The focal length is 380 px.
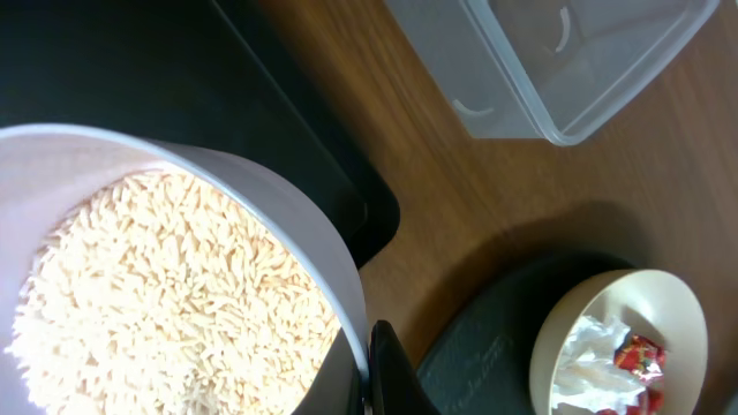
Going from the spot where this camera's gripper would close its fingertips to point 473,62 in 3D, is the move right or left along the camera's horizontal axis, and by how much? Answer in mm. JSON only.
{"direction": "right", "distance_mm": 68}

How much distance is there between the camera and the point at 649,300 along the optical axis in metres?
0.380

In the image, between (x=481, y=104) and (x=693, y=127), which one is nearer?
(x=481, y=104)

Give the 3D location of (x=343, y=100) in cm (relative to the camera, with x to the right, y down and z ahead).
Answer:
(-2.0, -8.1, 28.1)

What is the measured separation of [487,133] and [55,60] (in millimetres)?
289

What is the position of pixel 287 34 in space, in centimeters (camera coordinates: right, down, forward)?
(-5.8, -12.4, 26.4)

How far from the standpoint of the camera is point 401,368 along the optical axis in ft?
0.235

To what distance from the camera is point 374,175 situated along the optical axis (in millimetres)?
279

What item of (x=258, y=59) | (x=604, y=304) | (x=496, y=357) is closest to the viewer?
(x=258, y=59)

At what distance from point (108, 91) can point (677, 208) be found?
553 millimetres

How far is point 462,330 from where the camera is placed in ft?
1.078

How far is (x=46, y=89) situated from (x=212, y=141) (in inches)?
3.76

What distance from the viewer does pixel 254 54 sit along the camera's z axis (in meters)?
0.257

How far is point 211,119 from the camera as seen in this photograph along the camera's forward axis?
0.252m

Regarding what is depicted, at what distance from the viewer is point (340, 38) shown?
277 mm

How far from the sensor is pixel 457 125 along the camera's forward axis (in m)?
0.316

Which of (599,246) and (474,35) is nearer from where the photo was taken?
(474,35)

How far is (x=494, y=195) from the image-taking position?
33.4cm

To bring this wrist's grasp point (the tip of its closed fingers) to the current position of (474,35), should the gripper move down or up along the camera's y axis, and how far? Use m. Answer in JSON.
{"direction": "up", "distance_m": 0.136}

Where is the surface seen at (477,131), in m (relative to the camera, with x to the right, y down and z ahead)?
(0.087, -0.062, 0.303)

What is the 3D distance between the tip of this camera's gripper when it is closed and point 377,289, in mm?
210

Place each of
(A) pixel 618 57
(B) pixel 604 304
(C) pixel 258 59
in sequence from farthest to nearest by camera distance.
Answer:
(B) pixel 604 304 > (A) pixel 618 57 > (C) pixel 258 59

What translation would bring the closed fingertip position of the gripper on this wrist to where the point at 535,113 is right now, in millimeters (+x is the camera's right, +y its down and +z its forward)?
(100, -90, 128)

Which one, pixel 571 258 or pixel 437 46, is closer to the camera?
pixel 437 46

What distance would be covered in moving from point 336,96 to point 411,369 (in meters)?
0.238

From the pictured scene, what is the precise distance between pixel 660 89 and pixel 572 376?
313 millimetres

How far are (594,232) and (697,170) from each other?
0.560 ft
